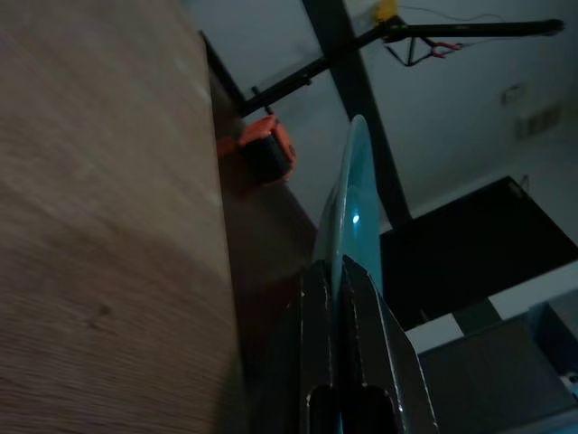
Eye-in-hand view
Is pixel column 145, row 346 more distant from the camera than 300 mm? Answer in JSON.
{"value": false}

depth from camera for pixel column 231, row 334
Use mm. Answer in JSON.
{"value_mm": 225}

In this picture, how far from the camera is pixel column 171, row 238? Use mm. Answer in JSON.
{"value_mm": 207}

